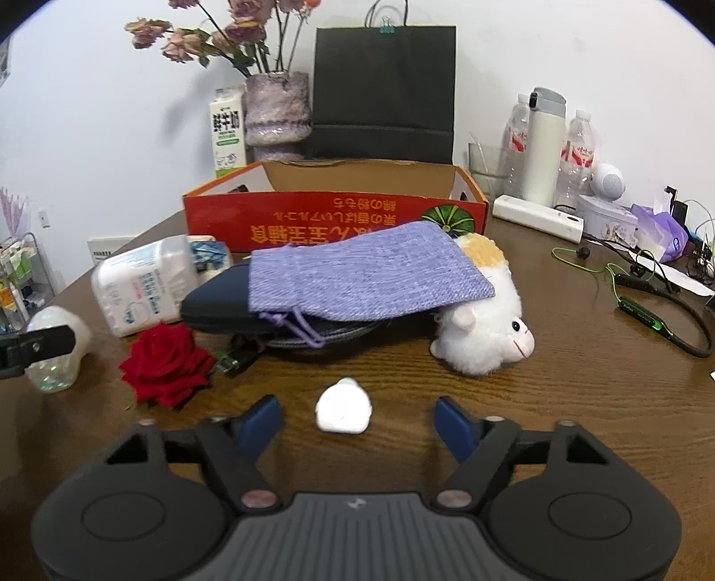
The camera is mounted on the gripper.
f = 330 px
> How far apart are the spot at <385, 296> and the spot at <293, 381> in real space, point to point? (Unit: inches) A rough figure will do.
Roughly 3 inches.
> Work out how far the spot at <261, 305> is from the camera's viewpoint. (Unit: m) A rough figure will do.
It's about 0.16 metres away.
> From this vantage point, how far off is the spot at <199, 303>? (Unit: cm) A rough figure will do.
Its depth is about 17 centimetres.
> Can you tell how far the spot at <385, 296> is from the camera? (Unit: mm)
Maybe 189 millimetres.
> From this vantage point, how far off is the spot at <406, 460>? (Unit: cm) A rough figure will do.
Roughly 15 centimetres from the viewpoint.
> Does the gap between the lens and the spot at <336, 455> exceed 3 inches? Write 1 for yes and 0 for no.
1
